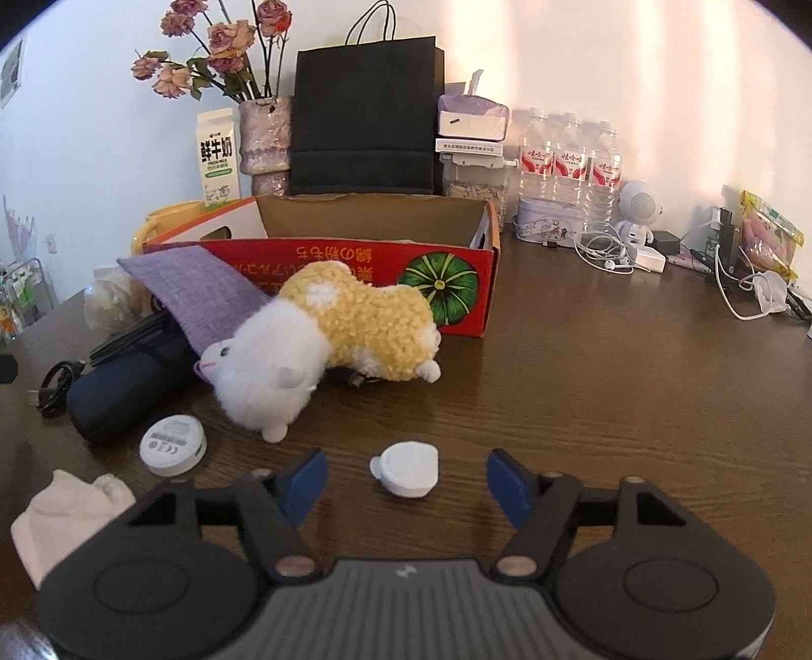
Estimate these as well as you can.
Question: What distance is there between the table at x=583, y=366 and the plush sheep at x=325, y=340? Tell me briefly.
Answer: Roughly 7.4 inches in a straight line.

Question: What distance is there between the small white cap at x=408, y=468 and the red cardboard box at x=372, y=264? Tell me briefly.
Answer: Roughly 6.2 inches in a straight line.

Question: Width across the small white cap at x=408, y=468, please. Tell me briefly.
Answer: 1.3 inches wide.

